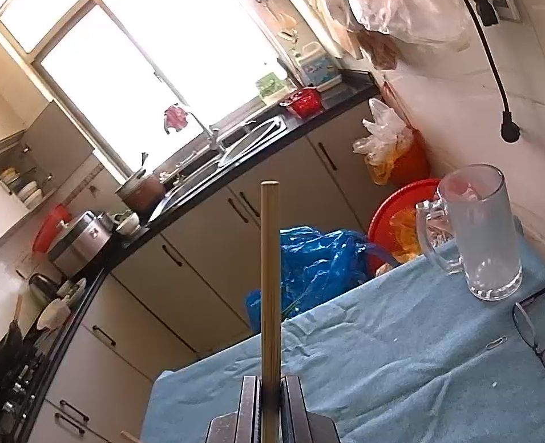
[request] As seen in the photo, which lies farther from the camera: the spot at (520,204) or the spot at (186,229)?
[reply] spot at (186,229)
[request] As seen in the photo, which lies farther from the camera: the spot at (394,238) or the spot at (23,265)?
[reply] spot at (23,265)
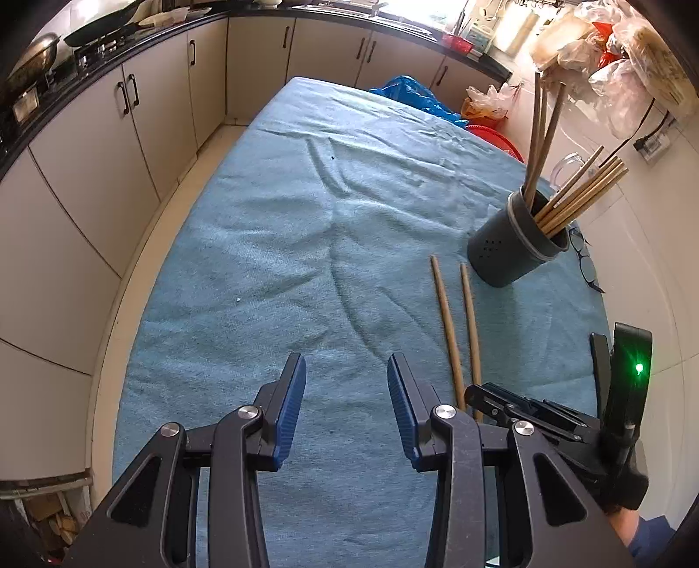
[request] As seen in the photo, which lies farther from the camera: the spot at (465,109) or the spot at (216,445)?
[reply] spot at (465,109)
[request] As seen in the photo, which lies farther from the camera: the spot at (175,139) or the spot at (461,144)?
[reply] spot at (175,139)
